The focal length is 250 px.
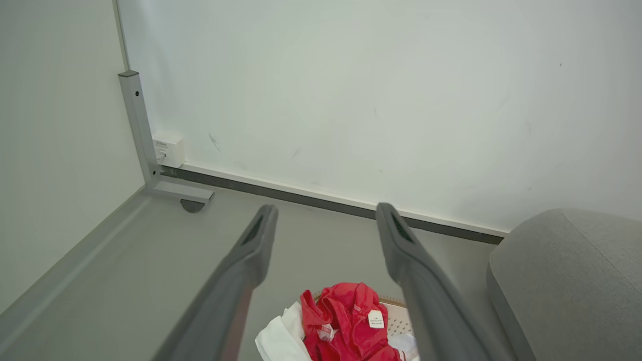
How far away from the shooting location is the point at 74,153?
45.9 cm

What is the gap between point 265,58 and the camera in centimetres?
62.9

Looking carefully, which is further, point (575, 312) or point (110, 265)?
point (110, 265)

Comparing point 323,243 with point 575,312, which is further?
point 323,243

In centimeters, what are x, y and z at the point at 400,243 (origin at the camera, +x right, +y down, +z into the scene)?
(2.7, 1.8, 8.4)

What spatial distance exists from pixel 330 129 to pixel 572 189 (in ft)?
2.624

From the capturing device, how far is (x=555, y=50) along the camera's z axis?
0.554 metres

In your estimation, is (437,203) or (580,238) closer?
(580,238)

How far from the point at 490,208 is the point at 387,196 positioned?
1.172ft

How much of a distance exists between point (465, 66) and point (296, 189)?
23.27 inches

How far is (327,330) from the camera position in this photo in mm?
413

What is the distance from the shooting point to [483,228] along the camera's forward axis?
87.1 centimetres

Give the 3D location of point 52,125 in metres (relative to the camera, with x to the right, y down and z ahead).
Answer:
(-0.474, -0.117, 0.404)

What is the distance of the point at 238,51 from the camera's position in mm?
624

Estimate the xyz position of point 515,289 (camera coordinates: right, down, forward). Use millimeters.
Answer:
(455, 232, 560)

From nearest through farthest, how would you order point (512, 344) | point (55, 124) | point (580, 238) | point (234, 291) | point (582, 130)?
point (234, 291), point (55, 124), point (580, 238), point (512, 344), point (582, 130)

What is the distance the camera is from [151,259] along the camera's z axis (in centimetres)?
60.0

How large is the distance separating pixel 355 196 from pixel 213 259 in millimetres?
483

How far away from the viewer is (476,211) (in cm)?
84.0

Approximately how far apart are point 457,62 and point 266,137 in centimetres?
55.0

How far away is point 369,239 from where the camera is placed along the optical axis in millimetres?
809

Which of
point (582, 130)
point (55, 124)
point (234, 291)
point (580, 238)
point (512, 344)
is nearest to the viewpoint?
point (234, 291)

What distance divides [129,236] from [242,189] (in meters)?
0.348
